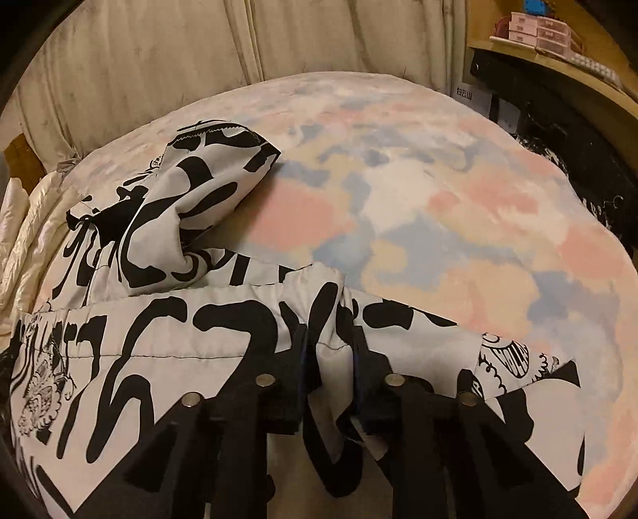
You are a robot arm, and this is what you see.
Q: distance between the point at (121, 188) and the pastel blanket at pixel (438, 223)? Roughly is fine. roughly 0.36 m
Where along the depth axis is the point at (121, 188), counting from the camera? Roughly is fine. roughly 0.22 m
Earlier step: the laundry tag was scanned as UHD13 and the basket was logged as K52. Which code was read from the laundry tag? UHD13
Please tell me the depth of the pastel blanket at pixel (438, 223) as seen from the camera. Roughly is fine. roughly 0.19 m
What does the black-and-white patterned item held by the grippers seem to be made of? It seems to be made of soft woven fabric.
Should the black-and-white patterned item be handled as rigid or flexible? Flexible
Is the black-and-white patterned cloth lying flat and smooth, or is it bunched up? Bunched up
